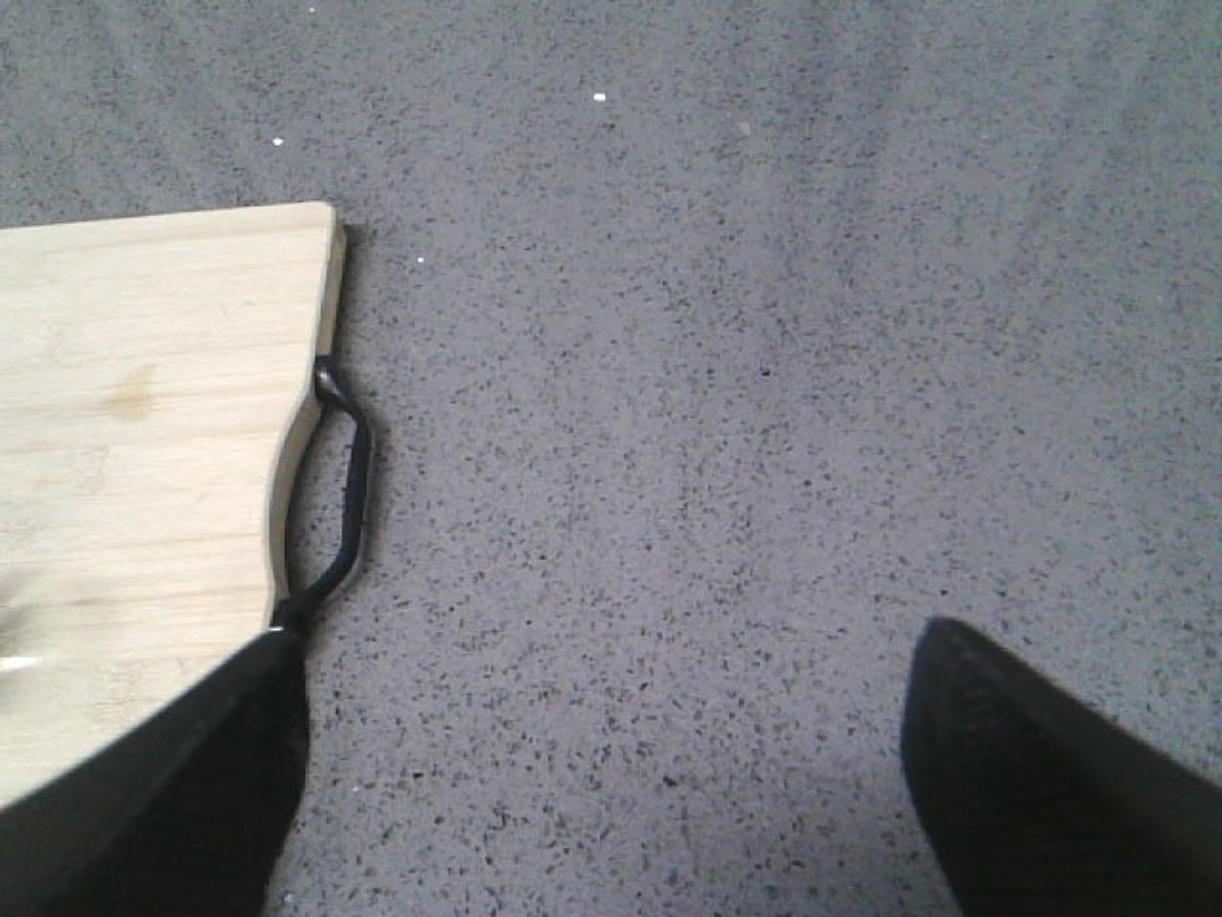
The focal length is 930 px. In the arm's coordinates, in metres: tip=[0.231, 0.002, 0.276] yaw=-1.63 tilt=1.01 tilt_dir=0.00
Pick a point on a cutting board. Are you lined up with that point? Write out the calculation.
Cutting board: at (163, 339)
Where the gripper would land if it went straight down: below the image
Gap right in the image ≈ -0.180 m
Gap up in the image ≈ 0.201 m
Image right, in the arm's axes = (cos(yaw), sin(yaw)) = (cos(-1.63), sin(-1.63)) = (-0.059, -0.998)
Image up, in the arm's axes = (-sin(yaw), cos(yaw)) = (0.998, -0.059)
Move = gap right × image right + gap up × image up = -0.180 × (-0.059, -0.998) + 0.201 × (0.998, -0.059) = (0.211, 0.168) m
New position = tip + move = (0.231, 0.002) + (0.211, 0.168) = (0.442, 0.170) m
Distance to move = √(0.211² + 0.168²) = 0.270 m
Lined up (within 0.02 m)? 0.270 ≥ 0.02, so no
